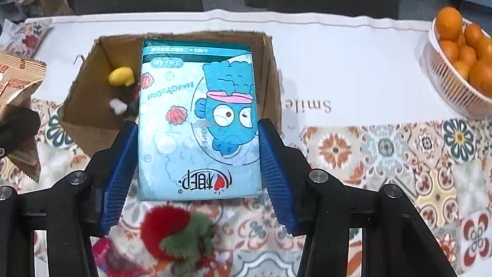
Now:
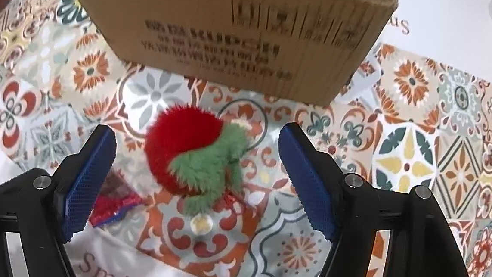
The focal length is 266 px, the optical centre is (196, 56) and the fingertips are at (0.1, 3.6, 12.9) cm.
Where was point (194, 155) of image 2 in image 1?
[175, 235]
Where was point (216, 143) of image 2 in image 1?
[189, 226]
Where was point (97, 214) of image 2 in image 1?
out of view
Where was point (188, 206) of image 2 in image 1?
[178, 269]
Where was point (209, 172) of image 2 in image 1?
[187, 245]
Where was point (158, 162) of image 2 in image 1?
[151, 243]
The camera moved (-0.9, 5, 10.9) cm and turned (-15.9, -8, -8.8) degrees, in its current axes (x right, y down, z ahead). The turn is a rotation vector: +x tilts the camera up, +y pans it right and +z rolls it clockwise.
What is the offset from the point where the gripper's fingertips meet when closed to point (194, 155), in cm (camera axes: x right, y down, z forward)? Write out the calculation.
Match in image 1: (175, 235)
Lens distortion: too large to triangulate
Depth: about 18.3 cm
Right of the camera: about -0.1 cm
Down from the camera: about 7.1 cm
From the fingertips = (right, down, depth) - fingertips = (-0.1, 7.1, 18.3) - (0.1, 3.6, 12.9) = (-0.2, 3.5, 5.4) cm
Between the fingers? no
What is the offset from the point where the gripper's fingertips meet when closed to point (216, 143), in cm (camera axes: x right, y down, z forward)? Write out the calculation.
Match in image 1: (189, 226)
Lens distortion: too large to triangulate
Depth: about 19.4 cm
Right of the camera: about 1.5 cm
Down from the camera: about 6.6 cm
From the fingertips = (right, down, depth) - fingertips = (1.5, 6.6, 19.4) - (0.1, 3.6, 12.9) = (1.4, 3.0, 6.5) cm
Between the fingers? no
